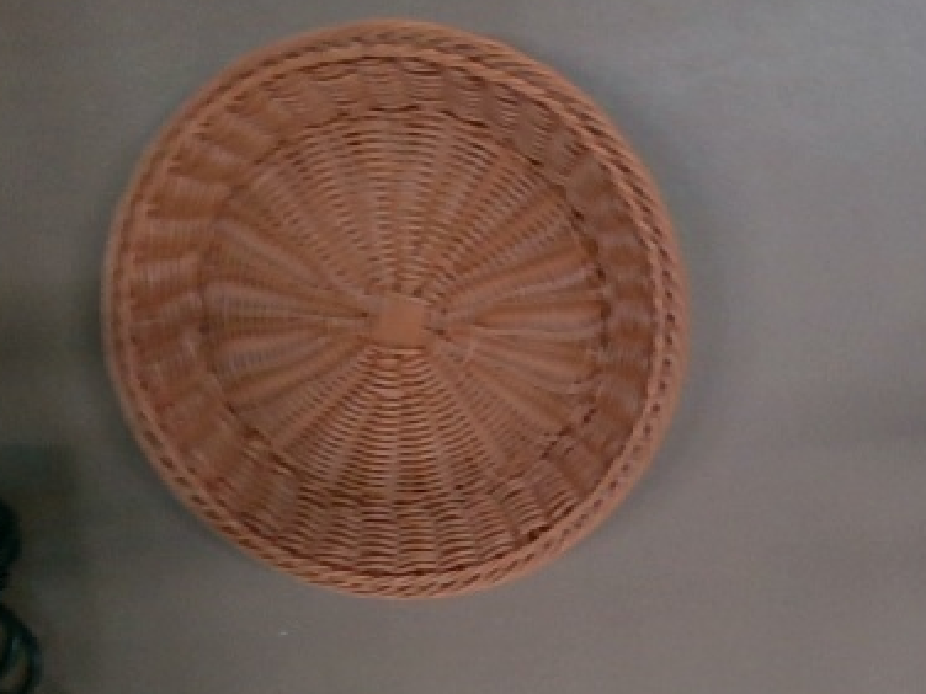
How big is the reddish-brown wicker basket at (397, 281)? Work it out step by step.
Real size ≈ 29.1 cm
Edges: (189, 103), (601, 516)
Size in the image = √((601 − 189)² + (516 − 103)²) = 583 px
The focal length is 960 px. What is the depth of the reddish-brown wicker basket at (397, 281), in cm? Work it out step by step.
Depth = focal length × real size / size in the image = 960 × 29.1 / 583 = 47.9 cm
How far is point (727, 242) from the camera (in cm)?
53.2
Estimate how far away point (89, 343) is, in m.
0.54
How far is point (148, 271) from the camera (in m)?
0.48
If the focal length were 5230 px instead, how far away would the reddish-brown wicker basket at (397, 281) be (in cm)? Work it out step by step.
Depth = focal length × real size / size in the image = 5230 × 29.1 / 583 = 261.1 cm
